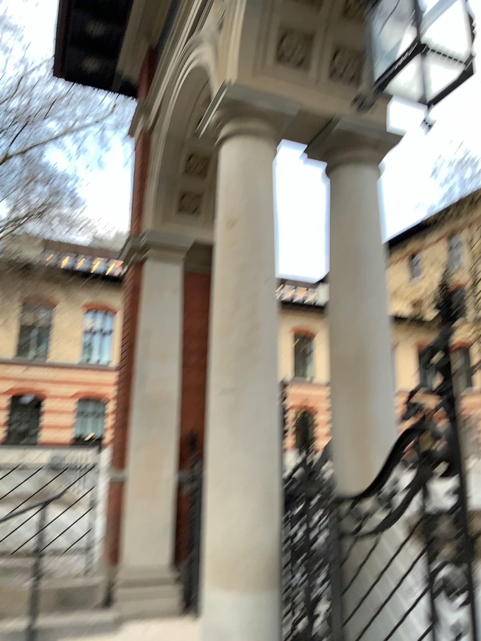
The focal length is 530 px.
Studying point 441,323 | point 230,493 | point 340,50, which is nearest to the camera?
point 441,323

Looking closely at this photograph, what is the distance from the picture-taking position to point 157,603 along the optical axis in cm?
421

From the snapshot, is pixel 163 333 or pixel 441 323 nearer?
pixel 441 323

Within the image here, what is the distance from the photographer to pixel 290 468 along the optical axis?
9.25ft

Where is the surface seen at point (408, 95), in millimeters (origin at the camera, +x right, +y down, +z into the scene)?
(770, -996, 2426)

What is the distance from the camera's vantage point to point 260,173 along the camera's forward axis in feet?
9.73

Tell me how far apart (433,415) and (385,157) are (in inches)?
75.0

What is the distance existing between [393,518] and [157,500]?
271 cm

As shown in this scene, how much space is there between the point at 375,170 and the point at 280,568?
236 cm

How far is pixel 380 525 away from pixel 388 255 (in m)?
1.44

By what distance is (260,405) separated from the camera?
2.65m

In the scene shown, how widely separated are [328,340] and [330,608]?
1381mm

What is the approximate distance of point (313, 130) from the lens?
3.32 m

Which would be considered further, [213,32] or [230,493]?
[213,32]

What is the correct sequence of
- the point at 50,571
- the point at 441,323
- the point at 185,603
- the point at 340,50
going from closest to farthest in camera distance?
the point at 441,323 < the point at 340,50 < the point at 50,571 < the point at 185,603

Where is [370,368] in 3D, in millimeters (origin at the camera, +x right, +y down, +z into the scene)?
(731, 303, 2965)

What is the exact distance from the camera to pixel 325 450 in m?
2.86

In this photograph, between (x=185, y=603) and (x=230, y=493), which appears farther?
(x=185, y=603)

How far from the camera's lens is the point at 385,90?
242cm

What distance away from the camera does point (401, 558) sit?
253 centimetres

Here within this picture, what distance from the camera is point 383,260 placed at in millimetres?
3102

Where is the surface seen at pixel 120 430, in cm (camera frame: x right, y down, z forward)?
(-107, 105, 477)

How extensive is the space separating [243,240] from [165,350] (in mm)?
2180
